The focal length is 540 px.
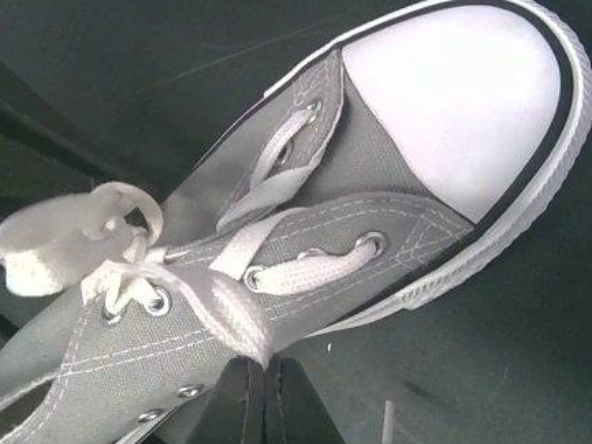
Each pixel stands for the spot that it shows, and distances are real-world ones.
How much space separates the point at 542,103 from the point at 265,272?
87mm

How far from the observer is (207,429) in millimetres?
69

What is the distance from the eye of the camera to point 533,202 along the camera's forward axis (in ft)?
0.498

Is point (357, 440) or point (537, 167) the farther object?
point (357, 440)

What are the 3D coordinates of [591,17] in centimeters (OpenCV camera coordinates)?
(9.7, -6.8, 18.2)

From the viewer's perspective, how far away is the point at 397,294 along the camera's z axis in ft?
0.533

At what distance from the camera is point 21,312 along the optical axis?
0.252 metres

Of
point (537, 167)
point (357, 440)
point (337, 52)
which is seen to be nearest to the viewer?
point (537, 167)

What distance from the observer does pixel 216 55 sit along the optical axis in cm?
22.8

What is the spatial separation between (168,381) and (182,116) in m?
0.118

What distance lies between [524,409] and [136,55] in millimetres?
212

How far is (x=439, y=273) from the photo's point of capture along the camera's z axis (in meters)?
0.160

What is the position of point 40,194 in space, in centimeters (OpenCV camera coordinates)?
(-8.3, -0.9, 16.6)

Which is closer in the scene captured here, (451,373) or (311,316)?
(311,316)

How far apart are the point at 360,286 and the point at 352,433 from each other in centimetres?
7.2

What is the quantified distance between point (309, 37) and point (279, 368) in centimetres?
16.0

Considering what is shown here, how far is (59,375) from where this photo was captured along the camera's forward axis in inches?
6.47

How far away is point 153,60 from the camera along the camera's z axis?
238 millimetres

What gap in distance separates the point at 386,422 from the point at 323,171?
0.094m

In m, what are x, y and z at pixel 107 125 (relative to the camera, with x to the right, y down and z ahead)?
(-0.089, -0.046, 0.244)

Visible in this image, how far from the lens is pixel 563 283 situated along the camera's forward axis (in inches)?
7.06

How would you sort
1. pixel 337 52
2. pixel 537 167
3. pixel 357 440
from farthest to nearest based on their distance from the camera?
1. pixel 357 440
2. pixel 337 52
3. pixel 537 167

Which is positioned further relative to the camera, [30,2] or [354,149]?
[30,2]
